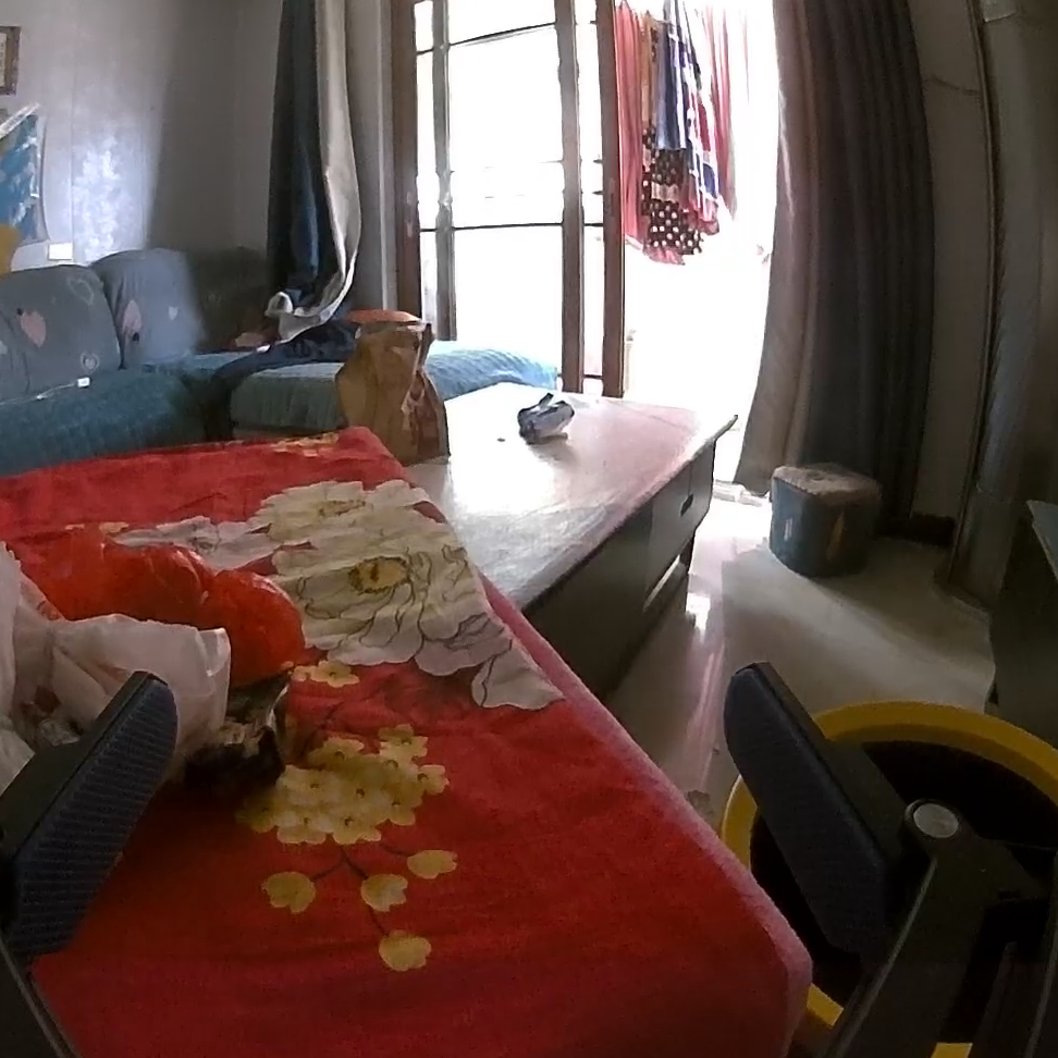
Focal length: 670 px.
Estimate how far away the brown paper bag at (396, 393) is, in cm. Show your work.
True size ~ 17.8 cm
Edges: (341, 403), (435, 387)
Apparent size = sqrt((435 - 341)**2 + (403 - 387)**2) = 95 px
Depth = focal length * true size / apparent size = 670 * 17.8 / 95 = 125.5 cm
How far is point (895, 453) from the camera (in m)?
1.683
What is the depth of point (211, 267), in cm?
300.5
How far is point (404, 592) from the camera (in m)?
0.408
